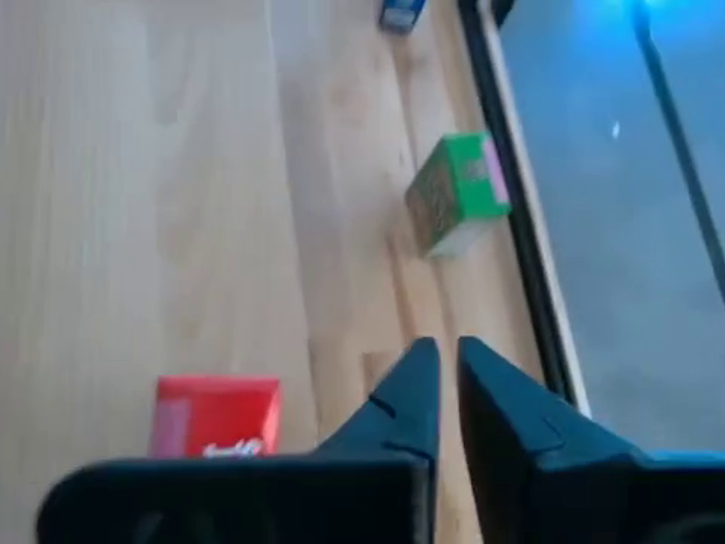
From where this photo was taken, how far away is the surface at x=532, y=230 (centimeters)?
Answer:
51.3 cm
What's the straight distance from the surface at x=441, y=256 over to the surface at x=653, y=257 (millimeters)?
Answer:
1456 mm
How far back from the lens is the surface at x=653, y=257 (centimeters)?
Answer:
161.6 cm
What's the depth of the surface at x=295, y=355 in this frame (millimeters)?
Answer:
299 mm
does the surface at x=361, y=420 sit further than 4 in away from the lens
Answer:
No
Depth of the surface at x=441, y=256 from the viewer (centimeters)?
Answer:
49.8 cm
